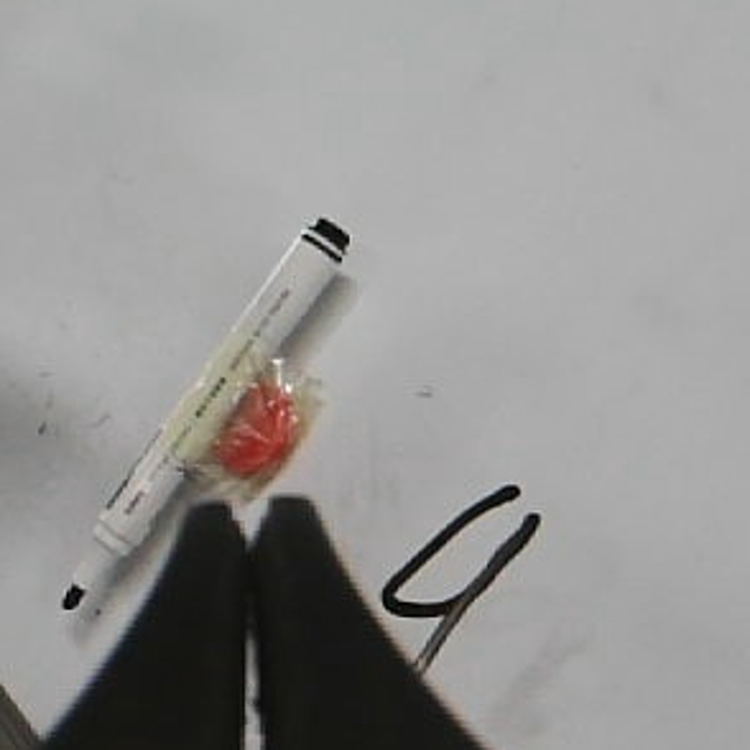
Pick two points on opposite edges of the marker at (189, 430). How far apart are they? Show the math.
Physical size ~ 13.9 cm
Opposite edges: (64, 605), (336, 228)
Apparent size = sqrt((336 - 64)**2 + (605 - 228)**2) = 465 px
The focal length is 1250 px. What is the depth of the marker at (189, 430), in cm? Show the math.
Distance = focal length * physical size / apparent size = 1250 * 13.9 / 465 = 37.4 cm
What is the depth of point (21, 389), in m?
0.45
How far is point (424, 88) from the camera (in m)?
0.42
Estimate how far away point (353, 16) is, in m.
0.46
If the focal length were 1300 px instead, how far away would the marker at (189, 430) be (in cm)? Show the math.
Distance = focal length * physical size / apparent size = 1300 * 13.9 / 465 = 38.9 cm
